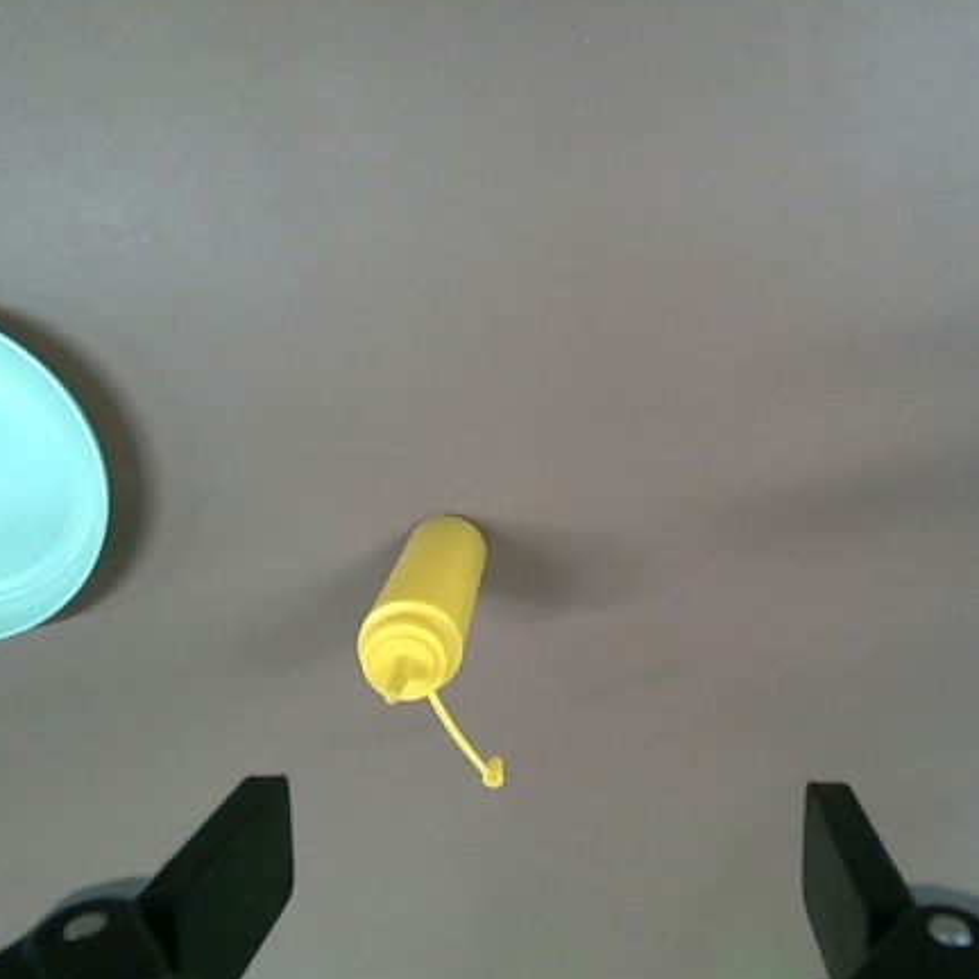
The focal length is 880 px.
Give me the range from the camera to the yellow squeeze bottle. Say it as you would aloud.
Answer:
Thirty-nine centimetres.
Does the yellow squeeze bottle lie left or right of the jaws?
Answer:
Left.
